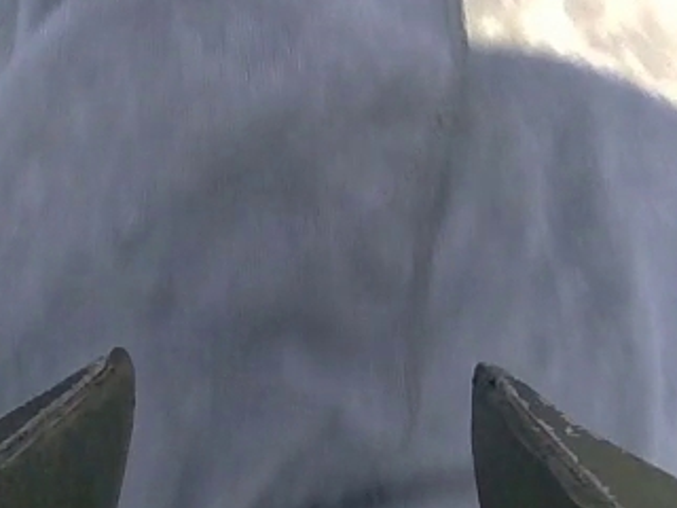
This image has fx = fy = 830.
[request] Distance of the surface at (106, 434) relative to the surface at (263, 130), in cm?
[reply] Straight line: 12.9 centimetres.
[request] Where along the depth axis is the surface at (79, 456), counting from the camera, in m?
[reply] Around 0.119 metres.
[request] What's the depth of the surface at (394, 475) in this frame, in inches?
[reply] Roughly 10.7 inches.
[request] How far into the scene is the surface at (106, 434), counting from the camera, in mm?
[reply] Somewhere near 132 millimetres.
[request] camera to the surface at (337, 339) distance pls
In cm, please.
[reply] 25.9 centimetres from the camera.
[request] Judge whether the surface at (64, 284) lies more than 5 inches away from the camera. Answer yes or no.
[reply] Yes.
